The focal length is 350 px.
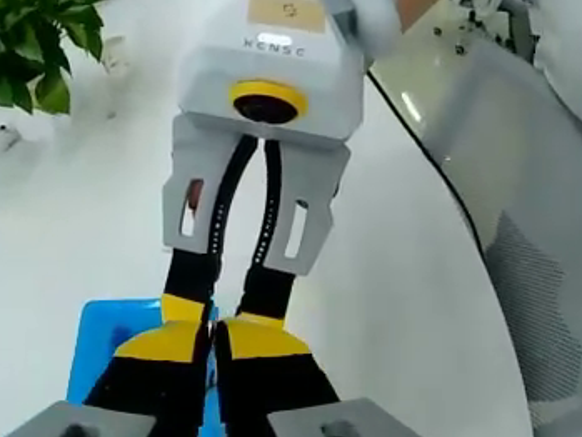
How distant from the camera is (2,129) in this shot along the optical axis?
1.658 feet

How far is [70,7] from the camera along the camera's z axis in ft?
1.268

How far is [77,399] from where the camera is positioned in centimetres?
22.3

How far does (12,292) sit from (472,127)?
60.7 cm

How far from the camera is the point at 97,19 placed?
43.3 cm

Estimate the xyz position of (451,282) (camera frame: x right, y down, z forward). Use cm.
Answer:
(16.3, 6.8, 32.7)

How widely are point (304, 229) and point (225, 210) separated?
0.038 m

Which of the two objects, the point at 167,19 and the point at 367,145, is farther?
the point at 167,19

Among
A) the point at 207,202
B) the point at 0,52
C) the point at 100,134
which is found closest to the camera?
the point at 207,202

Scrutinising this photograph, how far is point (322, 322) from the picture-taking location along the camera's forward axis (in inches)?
12.39

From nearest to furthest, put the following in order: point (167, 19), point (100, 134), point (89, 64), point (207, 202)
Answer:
1. point (207, 202)
2. point (100, 134)
3. point (89, 64)
4. point (167, 19)

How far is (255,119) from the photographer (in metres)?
0.122

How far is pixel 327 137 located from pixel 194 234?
0.240 feet

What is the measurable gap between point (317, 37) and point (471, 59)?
37.3 cm

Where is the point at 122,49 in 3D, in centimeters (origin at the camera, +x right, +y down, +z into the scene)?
(-34.5, -35.4, 61.7)

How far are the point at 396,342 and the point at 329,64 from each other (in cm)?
26.6

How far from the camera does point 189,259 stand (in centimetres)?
15.6

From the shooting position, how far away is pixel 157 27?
2.758ft

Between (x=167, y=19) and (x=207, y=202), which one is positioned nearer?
(x=207, y=202)

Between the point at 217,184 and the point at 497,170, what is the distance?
1.159 feet

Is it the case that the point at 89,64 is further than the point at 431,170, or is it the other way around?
the point at 89,64

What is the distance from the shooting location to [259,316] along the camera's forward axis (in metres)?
0.157

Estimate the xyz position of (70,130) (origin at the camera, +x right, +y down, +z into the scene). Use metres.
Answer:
(-0.399, -0.154, 0.539)
